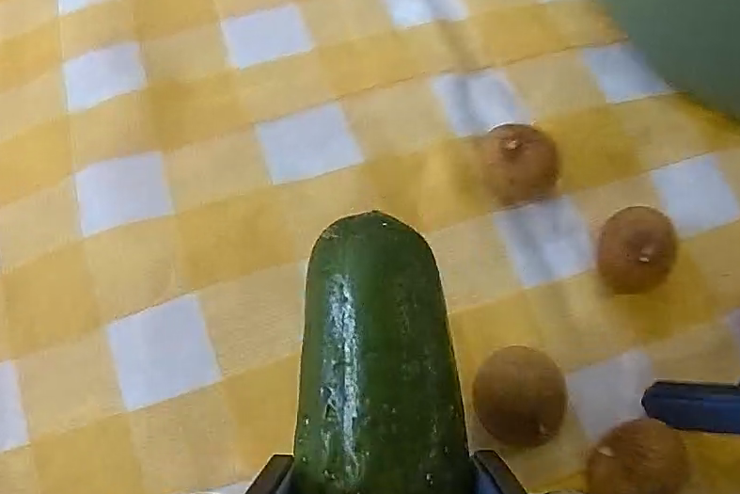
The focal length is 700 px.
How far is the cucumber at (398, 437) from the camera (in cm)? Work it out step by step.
Real span ≈ 3.5 cm
Edges: (295, 439), (466, 437)
Apparent span = sqrt((466 - 295)^2 + (439 - 437)^2) = 171 px
Depth = focal length * real span / apparent span = 700 * 3.5 / 171 = 14.3 cm
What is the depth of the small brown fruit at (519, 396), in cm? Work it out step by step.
Real span ≈ 2.6 cm
Edges: (519, 346), (519, 445)
Apparent span = 445 - 346 = 99 px
Depth = focal length * real span / apparent span = 700 * 2.6 / 99 = 18.4 cm
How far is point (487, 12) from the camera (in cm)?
25.6
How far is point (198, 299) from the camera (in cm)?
20.3
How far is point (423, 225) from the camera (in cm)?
21.8
